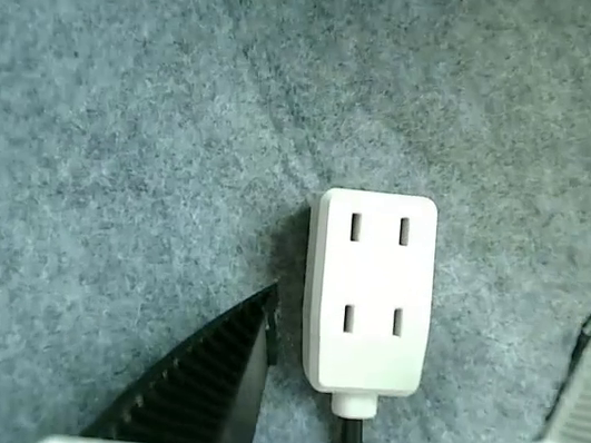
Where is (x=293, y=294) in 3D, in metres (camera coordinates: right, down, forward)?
(-0.001, 0.020, 0.139)

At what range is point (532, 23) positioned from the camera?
0.159 meters

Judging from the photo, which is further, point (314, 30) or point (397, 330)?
point (314, 30)

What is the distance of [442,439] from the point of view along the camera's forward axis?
0.135m

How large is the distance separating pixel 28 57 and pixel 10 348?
0.261 ft

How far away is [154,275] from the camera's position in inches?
5.37

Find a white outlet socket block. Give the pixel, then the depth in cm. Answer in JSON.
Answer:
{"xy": [371, 289], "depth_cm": 11.9}

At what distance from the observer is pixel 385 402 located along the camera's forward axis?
0.135 metres

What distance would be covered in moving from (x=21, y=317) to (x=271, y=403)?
68 millimetres

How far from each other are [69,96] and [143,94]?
2.0 centimetres

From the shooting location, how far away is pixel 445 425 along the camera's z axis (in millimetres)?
136

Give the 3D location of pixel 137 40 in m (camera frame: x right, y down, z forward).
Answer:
(-0.045, -0.052, 0.147)

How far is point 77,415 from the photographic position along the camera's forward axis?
0.130m

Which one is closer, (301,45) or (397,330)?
(397,330)

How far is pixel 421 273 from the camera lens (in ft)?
0.394

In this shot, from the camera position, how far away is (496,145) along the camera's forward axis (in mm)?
152

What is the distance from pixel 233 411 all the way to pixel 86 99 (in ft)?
0.322
